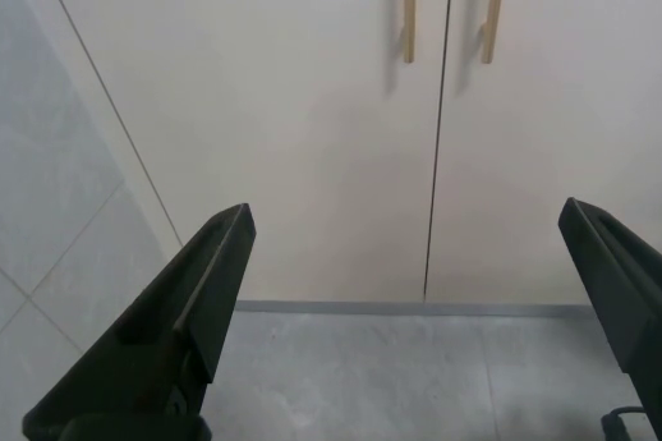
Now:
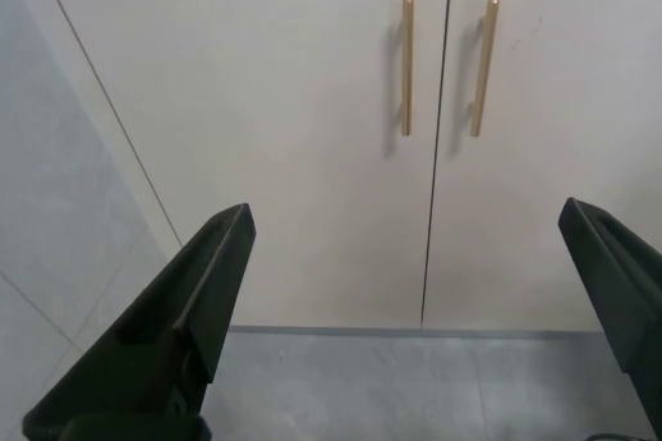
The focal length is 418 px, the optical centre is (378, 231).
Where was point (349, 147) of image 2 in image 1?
[343, 80]
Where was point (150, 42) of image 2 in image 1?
out of view
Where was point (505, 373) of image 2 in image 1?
[513, 352]
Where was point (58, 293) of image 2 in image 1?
[13, 242]
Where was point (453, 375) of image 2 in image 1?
[457, 354]
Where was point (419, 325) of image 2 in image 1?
[422, 299]
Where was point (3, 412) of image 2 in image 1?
out of view
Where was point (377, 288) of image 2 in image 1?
[376, 253]
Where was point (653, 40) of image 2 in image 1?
out of view
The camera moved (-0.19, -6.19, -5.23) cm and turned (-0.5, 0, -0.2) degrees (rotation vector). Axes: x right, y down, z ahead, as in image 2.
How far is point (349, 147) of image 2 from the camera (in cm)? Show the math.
In image 1: (343, 80)
Lens distortion: small
Corrected for the turn = (343, 80) rotated by (0.5, 0, 0.2) degrees = (343, 76)
Disparity in y = 76 - 147 = -71 px
Pixels from centre = 76 - 231 = -155 px
Depth = (focal length * move down - pixels from centre * move ahead) / disparity = (418 * (-6.19) - (-155) * (-5.23)) / (-71) = (-2587.42 - 810.65) / (-71) = -3398.07 / (-71) = 47.9 cm
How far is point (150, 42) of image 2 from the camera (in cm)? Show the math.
In image 1: out of view, so can't triangulate
Depth: about 40.0 cm
